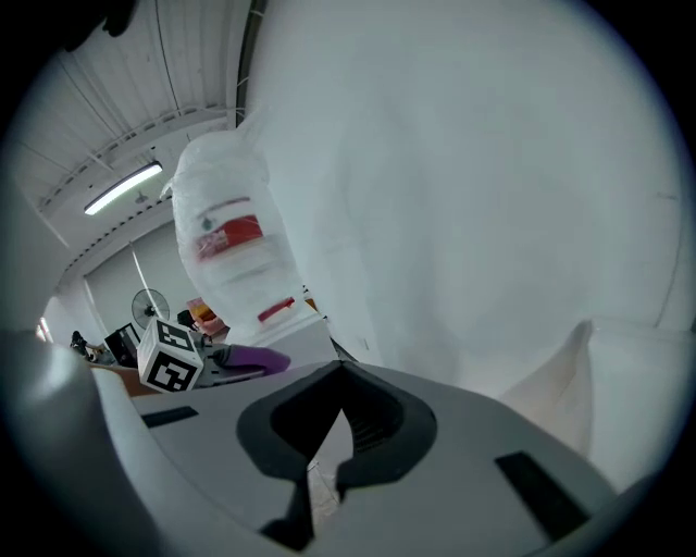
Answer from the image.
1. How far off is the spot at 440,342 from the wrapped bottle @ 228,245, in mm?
Estimated: 616 mm.
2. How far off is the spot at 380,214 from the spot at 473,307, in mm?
Estimated: 343 mm.
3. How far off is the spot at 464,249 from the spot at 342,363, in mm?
Estimated: 335 mm.
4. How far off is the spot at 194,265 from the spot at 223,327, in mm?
Estimated: 3044 mm.
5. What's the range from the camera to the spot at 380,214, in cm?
Depth: 44.8 cm.
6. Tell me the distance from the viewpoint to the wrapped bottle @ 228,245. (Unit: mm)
About 308 mm.
